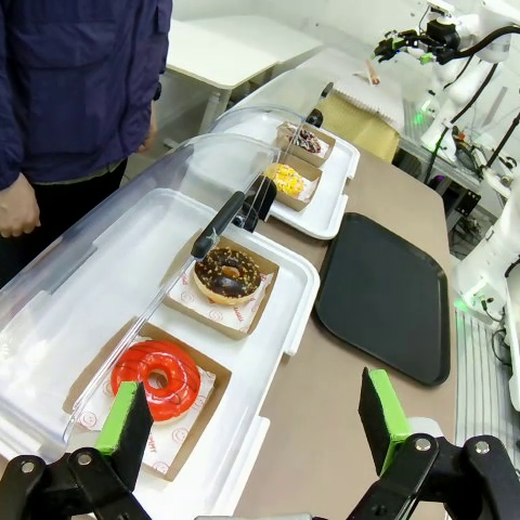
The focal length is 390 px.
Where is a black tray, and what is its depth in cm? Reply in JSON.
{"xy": [381, 302], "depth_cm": 62.9}
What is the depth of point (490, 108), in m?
2.339
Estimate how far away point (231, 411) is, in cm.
42.1
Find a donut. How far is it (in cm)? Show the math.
Position in the image: (148, 358)
Edge pixels: (122, 355), (194, 401)
Span in pixels = sqrt((194 - 122)^2 + (401 - 355)^2) = 85 px
Real span ≈ 9.0 cm
Distance from the camera = focal length * real span / span in pixels = 390 * 9.0 / 85 = 41.3 cm
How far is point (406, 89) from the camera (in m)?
2.354
